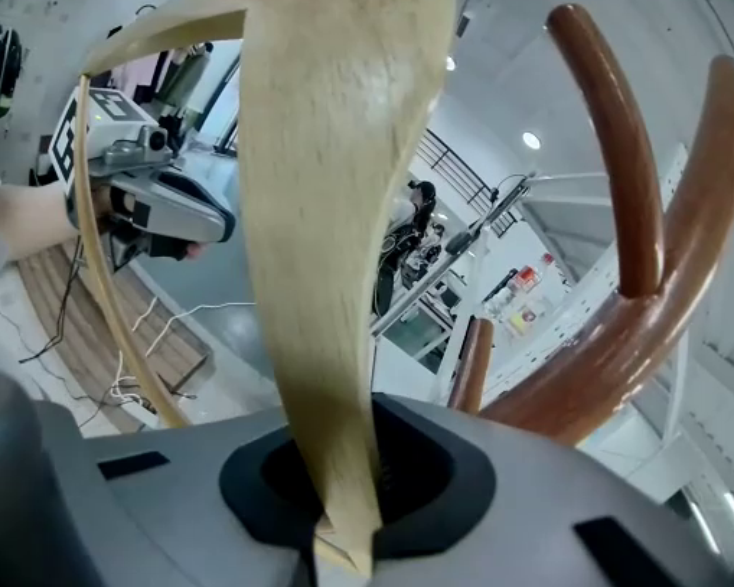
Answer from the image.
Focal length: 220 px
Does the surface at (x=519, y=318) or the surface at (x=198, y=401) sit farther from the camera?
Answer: The surface at (x=198, y=401)
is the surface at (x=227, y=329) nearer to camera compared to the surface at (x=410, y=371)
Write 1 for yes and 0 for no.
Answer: 0
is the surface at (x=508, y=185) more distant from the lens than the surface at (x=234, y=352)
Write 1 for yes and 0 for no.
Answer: 0
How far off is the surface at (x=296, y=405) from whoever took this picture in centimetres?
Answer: 6.3 cm
